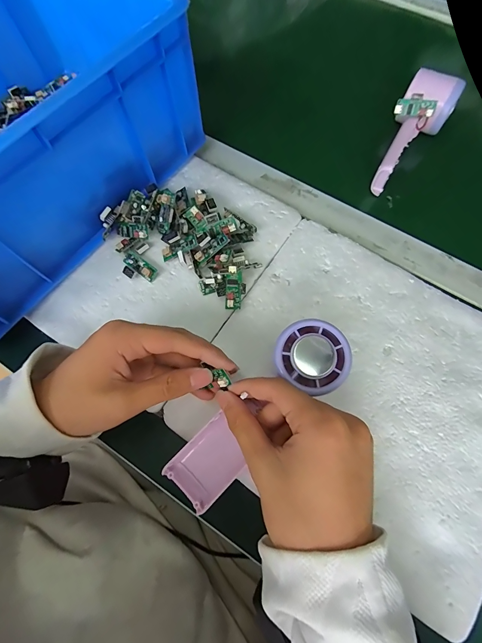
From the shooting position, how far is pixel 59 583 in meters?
0.266

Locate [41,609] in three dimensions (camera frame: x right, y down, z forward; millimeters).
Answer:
(-159, 228, 250)

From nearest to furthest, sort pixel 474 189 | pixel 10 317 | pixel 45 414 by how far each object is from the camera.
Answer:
pixel 45 414
pixel 10 317
pixel 474 189

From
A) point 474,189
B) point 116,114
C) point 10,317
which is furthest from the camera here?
point 474,189

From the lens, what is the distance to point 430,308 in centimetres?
30.4

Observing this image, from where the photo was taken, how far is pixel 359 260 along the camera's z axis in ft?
1.046

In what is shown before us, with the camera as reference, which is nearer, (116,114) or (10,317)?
(116,114)

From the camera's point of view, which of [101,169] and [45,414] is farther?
[101,169]

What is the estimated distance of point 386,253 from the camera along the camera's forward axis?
331 millimetres

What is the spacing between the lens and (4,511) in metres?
0.292

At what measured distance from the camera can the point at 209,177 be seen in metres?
0.355

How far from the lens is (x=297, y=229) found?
331 mm

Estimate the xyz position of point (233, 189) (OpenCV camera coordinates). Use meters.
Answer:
(-0.009, -0.145, 0.348)

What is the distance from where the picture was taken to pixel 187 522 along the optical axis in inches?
13.93

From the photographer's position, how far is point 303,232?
0.330m

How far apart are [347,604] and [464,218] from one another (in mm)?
920

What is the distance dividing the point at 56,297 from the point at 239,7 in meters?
0.664

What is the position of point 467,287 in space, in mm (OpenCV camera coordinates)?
(229, -34, 319)

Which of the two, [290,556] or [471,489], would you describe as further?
[471,489]

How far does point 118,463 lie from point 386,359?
0.328 meters

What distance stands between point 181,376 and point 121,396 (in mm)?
42

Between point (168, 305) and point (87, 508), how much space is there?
0.724 ft

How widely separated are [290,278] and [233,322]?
0.071 m
